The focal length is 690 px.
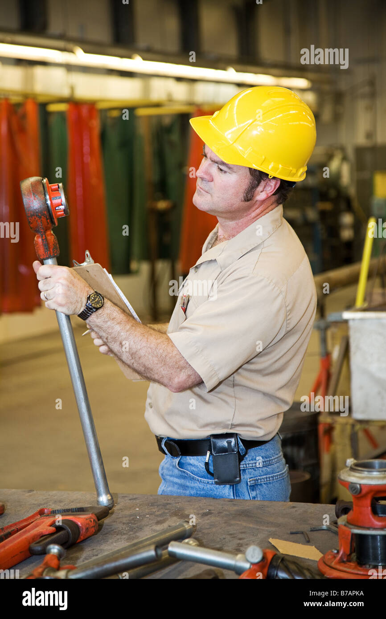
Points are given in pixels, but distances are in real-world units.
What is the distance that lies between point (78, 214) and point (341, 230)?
679 centimetres

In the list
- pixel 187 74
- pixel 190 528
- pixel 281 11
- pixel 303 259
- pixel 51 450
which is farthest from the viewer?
pixel 281 11

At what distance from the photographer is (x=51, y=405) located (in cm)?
595

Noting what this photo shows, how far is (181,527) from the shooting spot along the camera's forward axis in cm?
155

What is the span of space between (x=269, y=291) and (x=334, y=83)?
42.1 feet

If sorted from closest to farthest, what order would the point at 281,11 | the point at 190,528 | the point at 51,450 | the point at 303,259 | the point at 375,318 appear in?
1. the point at 190,528
2. the point at 303,259
3. the point at 375,318
4. the point at 51,450
5. the point at 281,11

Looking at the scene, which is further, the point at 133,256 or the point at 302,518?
the point at 133,256

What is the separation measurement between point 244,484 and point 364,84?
44.1ft

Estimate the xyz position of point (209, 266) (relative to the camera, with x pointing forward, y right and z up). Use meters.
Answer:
(1.96, 0.05, 0.12)

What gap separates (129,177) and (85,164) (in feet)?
2.83

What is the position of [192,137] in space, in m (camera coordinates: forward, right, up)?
(8.53, 0.00, 2.12)

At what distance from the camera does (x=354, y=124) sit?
1411cm

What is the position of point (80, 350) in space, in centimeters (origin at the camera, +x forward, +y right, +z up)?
(824, -135, -49)

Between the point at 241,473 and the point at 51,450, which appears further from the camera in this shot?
the point at 51,450

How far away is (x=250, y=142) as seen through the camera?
6.18ft

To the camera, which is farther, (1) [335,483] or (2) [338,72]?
(2) [338,72]

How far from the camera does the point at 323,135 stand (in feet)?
46.0

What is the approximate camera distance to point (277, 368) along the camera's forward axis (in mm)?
1904

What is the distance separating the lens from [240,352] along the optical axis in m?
1.73

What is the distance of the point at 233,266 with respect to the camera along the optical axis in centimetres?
186

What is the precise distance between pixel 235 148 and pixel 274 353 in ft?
1.88

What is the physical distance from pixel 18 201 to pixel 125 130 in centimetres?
207
